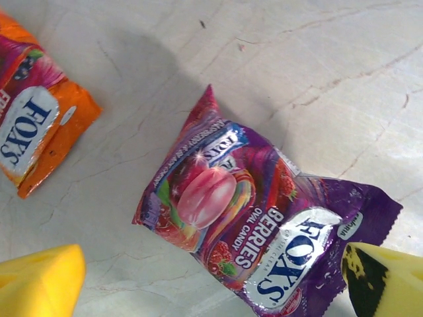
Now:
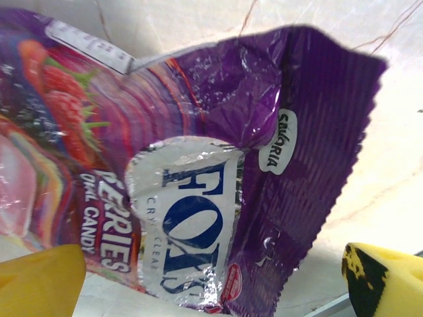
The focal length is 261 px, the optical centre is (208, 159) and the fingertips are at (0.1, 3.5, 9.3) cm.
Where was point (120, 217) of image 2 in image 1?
[261, 235]
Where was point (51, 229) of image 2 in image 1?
[222, 229]
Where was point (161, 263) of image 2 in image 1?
[270, 268]
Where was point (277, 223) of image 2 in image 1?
[335, 265]
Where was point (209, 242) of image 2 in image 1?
[303, 262]
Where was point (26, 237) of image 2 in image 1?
[200, 229]
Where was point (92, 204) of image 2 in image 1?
[248, 224]
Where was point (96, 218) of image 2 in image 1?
[247, 232]
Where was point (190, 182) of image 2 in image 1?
[306, 229]
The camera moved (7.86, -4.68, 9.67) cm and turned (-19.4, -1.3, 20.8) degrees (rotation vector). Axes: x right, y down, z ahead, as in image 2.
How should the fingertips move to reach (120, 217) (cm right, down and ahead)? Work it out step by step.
In image 1: (261, 235)
Lens distortion: small
With the camera's turn undone = (261, 235) rotated by (19.4, 1.3, -20.8) degrees = (273, 122)
Disparity in x = 273 - 120 = 153 px
Pixels from centre = 273 - 208 = 65 px
Depth = (focal length * move right - pixels from centre * move ahead) / disparity = (261 * 7.86 - 65 * 9.67) / 153 = (2051.46 - 628.55) / 153 = 1422.91 / 153 = 9.3 cm
Right of the camera = (x - centre x) * depth / focal length = (120 - 208) * 9.3 / 261 = -3.1 cm
Down from the camera = (y - centre y) * depth / focal length = (217 - 159) * 9.3 / 261 = 2.1 cm
Offset = (right, down, depth) - fingertips = (-3.1, 2.1, 9.3) - (0.1, 3.5, 9.3) = (-3.2, -1.4, 0.0) cm
Between the fingers? maybe
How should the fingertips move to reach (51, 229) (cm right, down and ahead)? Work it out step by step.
In image 1: (222, 229)
Lens distortion: small
With the camera's turn undone = (222, 229) rotated by (19.4, 1.3, -20.8) degrees = (235, 131)
Disparity in x = 235 - 51 = 184 px
Pixels from centre = 235 - 208 = 27 px
Depth = (focal length * move right - pixels from centre * move ahead) / disparity = (261 * 7.86 - 27 * 9.67) / 184 = (2051.46 - 261.09) / 184 = 1790.37 / 184 = 9.7 cm
Right of the camera = (x - centre x) * depth / focal length = (51 - 208) * 9.7 / 261 = -5.8 cm
Down from the camera = (y - centre y) * depth / focal length = (229 - 159) * 9.7 / 261 = 2.6 cm
Offset = (right, down, depth) - fingertips = (-5.8, 2.6, 9.7) - (0.1, 3.5, 9.3) = (-5.9, -0.9, 0.4) cm
Between the fingers? no
